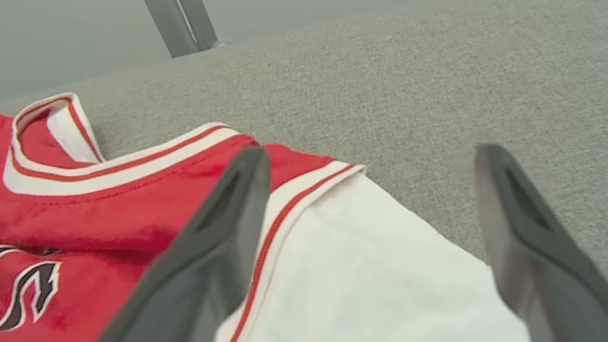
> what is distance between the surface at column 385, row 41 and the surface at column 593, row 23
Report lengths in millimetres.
139 mm.
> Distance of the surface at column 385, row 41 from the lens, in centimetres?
36.2 cm.
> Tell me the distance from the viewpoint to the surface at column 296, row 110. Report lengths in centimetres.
31.4 cm.
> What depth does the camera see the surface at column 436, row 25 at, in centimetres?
36.5 cm.
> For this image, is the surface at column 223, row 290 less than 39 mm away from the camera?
No.
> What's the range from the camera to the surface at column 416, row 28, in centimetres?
37.1 cm.
